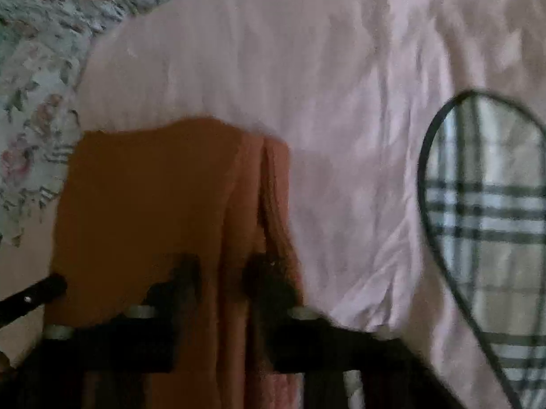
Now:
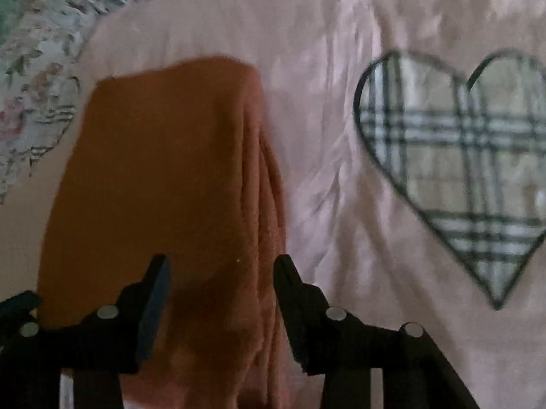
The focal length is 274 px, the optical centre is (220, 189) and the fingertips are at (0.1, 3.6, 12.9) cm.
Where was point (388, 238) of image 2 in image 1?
[440, 372]
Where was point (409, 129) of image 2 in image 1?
[486, 215]
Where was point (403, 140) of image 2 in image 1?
[477, 234]
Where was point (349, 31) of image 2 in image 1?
[408, 57]
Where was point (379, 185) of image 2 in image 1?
[440, 301]
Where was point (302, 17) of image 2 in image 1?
[339, 34]
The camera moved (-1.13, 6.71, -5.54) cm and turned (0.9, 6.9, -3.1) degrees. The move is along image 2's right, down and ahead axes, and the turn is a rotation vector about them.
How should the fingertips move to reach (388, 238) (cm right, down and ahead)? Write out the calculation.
Same point in image 1: (440, 372)
Lens distortion: too large to triangulate
Estimated depth ≈ 14.7 cm
Right of the camera ≈ 10.6 cm
Down from the camera ≈ 3.1 cm
Offset = (right, down, depth) − fingertips = (10.6, 3.1, 14.7) − (0.1, 3.6, 12.9) = (10.5, -0.5, 1.8) cm
Between the fingers? no
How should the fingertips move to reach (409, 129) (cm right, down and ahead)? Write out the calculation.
Same point in image 1: (486, 215)
Lens distortion: too large to triangulate
Estimated depth ≈ 16.2 cm
Right of the camera ≈ 13.8 cm
Down from the camera ≈ -4.5 cm
Offset = (right, down, depth) − fingertips = (13.8, -4.5, 16.2) − (0.1, 3.6, 12.9) = (13.7, -8.1, 3.3) cm
Between the fingers? no
